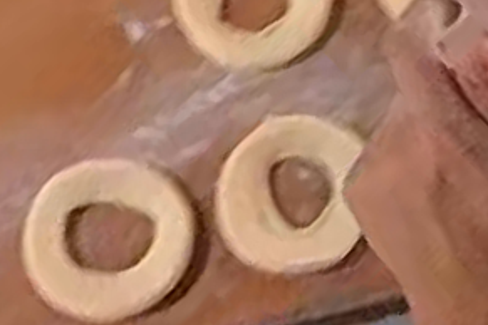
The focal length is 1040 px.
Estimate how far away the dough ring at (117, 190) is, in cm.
54.3
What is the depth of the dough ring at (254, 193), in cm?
54.9
